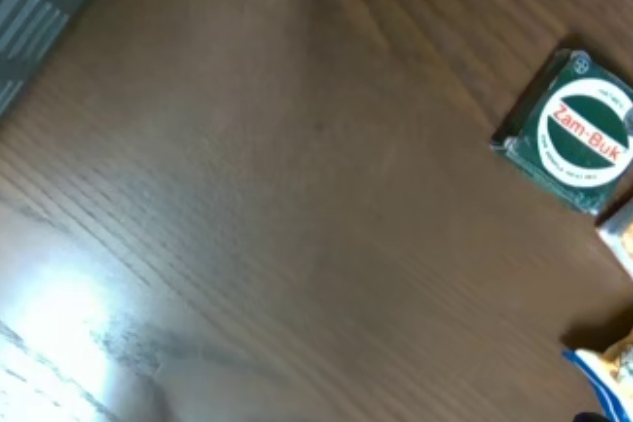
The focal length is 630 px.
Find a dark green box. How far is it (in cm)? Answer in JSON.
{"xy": [575, 133], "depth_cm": 32.7}
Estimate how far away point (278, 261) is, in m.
0.354
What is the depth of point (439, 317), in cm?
36.3
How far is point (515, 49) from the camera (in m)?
0.343
